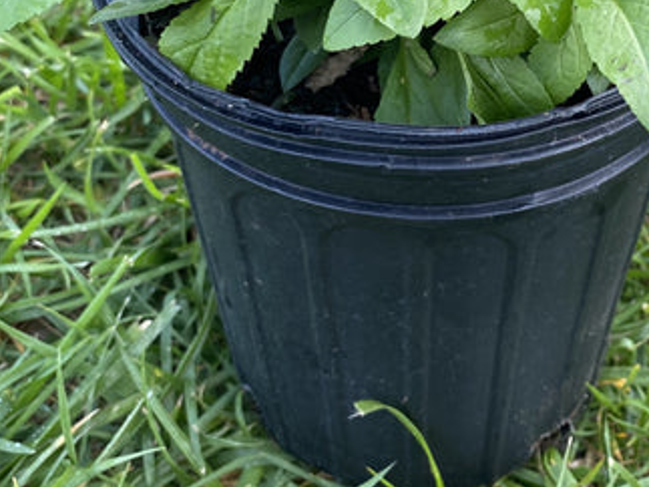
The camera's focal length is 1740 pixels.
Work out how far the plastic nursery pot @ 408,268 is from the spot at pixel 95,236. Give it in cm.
Straight line: 19.8 centimeters.
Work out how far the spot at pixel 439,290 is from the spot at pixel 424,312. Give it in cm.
Straight line: 1.1 centimeters.
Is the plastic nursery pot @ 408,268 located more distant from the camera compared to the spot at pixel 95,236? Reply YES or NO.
NO
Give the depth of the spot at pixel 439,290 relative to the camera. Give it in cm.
49.1 centimeters, roughly.
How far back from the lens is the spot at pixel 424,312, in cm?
The depth is 49.7 centimeters.
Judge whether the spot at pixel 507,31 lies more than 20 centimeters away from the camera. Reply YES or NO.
YES
